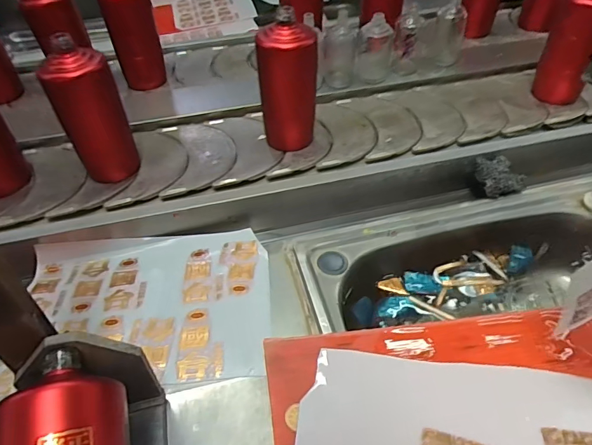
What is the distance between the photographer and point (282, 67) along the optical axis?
584 millimetres

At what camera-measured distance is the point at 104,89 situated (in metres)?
0.566

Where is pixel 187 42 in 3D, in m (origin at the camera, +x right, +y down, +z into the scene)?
(-0.241, -0.399, 0.955)

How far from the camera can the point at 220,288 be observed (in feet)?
1.707

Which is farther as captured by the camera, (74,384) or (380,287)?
(380,287)

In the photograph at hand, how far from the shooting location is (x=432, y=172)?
2.099 feet

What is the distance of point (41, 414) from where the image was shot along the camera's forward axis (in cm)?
28.7

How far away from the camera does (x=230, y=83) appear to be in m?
0.814

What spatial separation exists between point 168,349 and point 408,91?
0.593 m

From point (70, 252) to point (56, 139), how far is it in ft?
0.862

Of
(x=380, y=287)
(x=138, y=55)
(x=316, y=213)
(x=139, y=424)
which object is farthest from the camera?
(x=138, y=55)

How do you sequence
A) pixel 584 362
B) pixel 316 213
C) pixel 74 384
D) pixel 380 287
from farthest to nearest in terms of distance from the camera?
pixel 316 213 > pixel 380 287 > pixel 584 362 > pixel 74 384

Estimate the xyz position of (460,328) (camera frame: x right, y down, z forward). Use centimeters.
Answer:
(18.2, 11.8, 47.6)

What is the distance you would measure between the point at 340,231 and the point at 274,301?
0.460 ft

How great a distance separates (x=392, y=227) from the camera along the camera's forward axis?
57.3 centimetres

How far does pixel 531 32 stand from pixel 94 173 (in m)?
0.900

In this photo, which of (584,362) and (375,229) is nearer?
(584,362)

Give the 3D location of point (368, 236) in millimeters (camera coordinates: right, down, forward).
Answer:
(96, 18, 568)

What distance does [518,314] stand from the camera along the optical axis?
47.9 centimetres

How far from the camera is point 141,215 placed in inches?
22.98

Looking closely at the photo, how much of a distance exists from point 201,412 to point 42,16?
0.683 m

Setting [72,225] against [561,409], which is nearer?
[561,409]

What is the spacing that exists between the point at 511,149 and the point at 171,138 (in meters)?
0.529
